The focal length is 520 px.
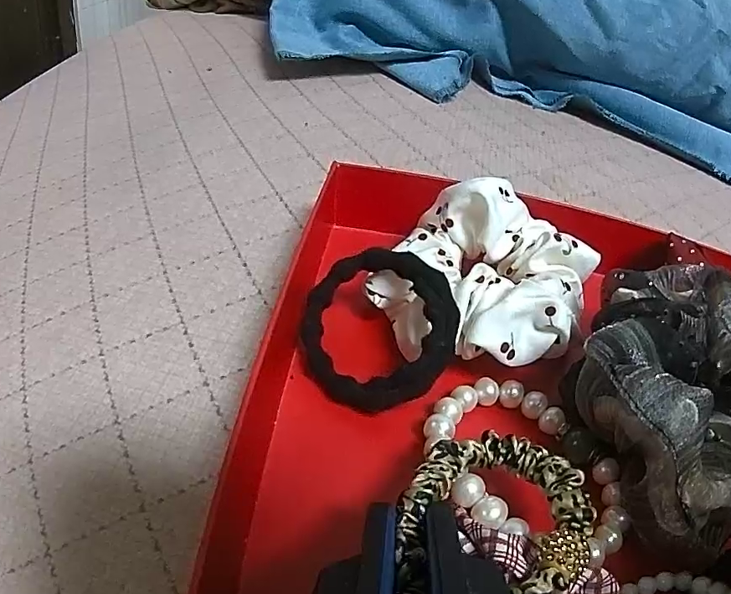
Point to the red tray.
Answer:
(283,359)

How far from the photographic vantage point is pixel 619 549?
12.7 cm

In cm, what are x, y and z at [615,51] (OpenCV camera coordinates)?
(23.2, -25.1, 42.0)

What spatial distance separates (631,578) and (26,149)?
1.476 feet

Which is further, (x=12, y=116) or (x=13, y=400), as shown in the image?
(x=12, y=116)

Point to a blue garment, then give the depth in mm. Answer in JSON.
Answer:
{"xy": [626, 16], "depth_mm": 402}

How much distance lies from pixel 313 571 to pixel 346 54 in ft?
1.353

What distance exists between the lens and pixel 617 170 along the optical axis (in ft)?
1.189

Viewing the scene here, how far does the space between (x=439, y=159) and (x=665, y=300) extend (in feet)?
0.674

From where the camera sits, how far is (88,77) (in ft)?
1.459

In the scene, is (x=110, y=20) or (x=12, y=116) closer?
(x=12, y=116)

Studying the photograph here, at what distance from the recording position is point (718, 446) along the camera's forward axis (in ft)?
0.399

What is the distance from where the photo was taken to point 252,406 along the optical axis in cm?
12.9

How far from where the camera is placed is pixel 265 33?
51.0 centimetres

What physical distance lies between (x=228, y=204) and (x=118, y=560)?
187mm

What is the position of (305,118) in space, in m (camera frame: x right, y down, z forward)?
(-0.045, -0.131, 0.359)

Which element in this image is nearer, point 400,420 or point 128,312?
point 400,420

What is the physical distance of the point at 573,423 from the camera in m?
0.152

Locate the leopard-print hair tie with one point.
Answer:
(508, 457)

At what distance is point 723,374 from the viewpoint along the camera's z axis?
0.137 meters
